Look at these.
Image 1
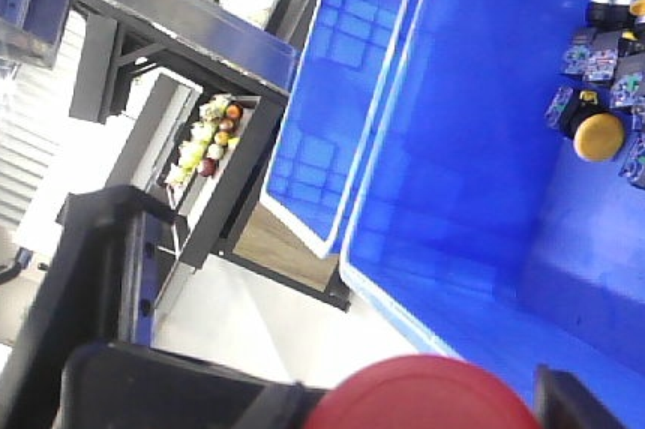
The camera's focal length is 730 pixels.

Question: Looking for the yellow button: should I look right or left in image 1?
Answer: right

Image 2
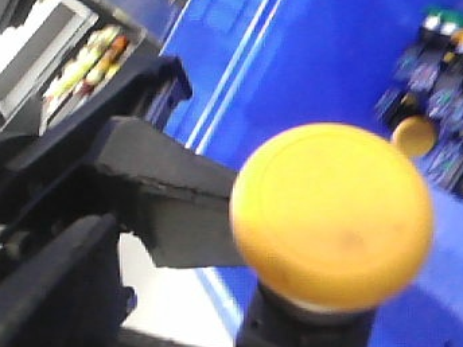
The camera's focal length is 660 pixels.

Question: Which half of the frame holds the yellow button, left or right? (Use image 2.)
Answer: right

